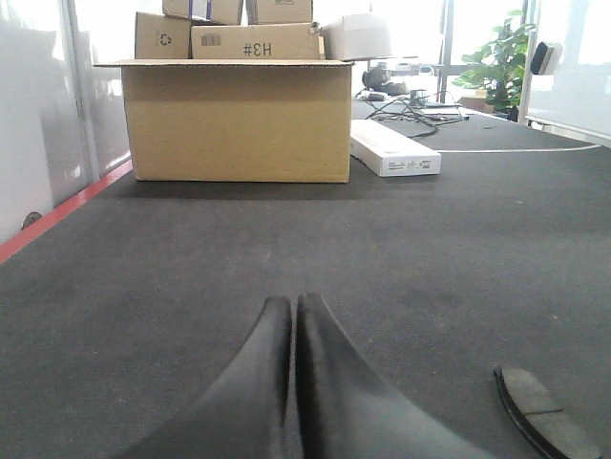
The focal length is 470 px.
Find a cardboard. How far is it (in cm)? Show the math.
Pixel: (208, 120)
Endpoints: (127, 120), (349, 121)
Size in pixels = sqrt((349 - 127)^2 + (121 - 120)^2) = 222 px
Actual size ≈ 45.0 cm
Distance = focal length * actual size / size in pixels = 470 * 45.0 / 222 = 95.3 cm
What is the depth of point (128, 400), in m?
0.375
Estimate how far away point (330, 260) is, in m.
0.620
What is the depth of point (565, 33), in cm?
159.8
